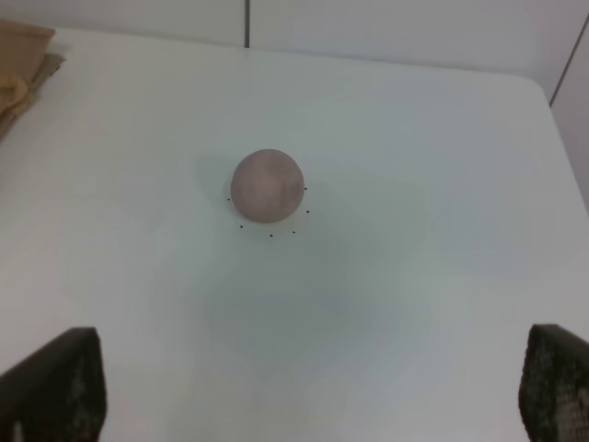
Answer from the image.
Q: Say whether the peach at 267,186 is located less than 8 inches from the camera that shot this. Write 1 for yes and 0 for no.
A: 0
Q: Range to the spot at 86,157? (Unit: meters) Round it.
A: Looks like 0.54 meters.
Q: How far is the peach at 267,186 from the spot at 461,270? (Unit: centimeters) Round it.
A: ~18 centimeters
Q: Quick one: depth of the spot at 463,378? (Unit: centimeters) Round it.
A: 41 centimeters or so.
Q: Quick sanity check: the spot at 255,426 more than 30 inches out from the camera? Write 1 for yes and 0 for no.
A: 0
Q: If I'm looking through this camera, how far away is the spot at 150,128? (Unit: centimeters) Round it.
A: 58 centimeters from the camera.
